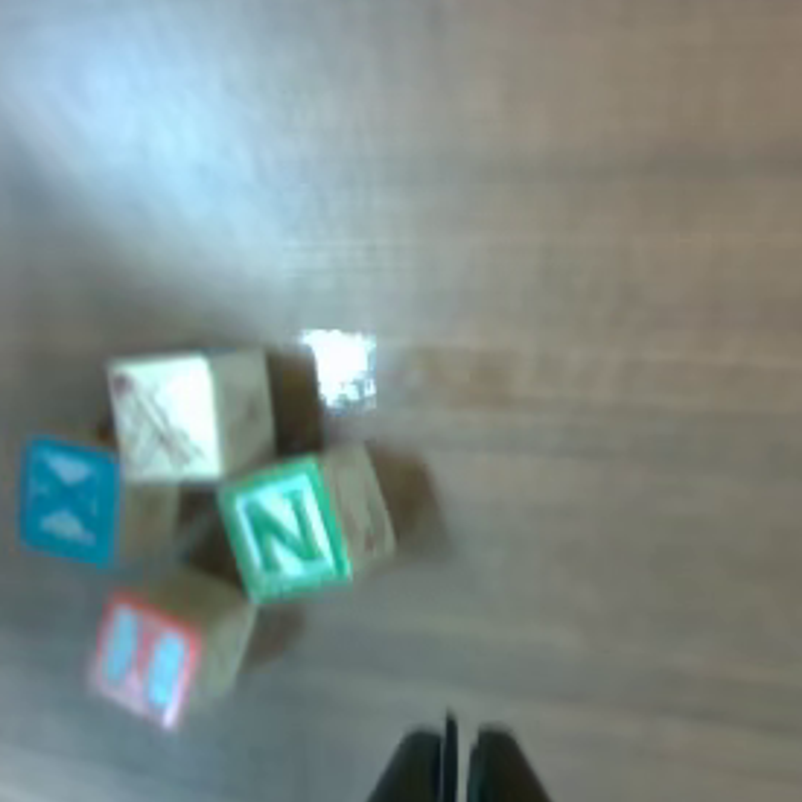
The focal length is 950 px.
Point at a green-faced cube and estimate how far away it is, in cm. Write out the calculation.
Location: (304, 514)
Edge pixels: (231, 544), (383, 504)
Apparent size = sqrt((383 - 231)**2 + (544 - 504)**2) = 157 px
Real size ~ 3.9 cm
Depth = focal length * real size / apparent size = 950 * 3.9 / 157 = 23.6 cm
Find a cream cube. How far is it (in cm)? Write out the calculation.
Location: (193, 415)
Edge pixels: (115, 423), (272, 411)
Apparent size = sqrt((272 - 115)**2 + (423 - 411)**2) = 157 px
Real size ~ 3.9 cm
Depth = focal length * real size / apparent size = 950 * 3.9 / 157 = 23.6 cm
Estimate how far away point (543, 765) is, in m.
0.245
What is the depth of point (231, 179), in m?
0.252
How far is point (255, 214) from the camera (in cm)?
25.1
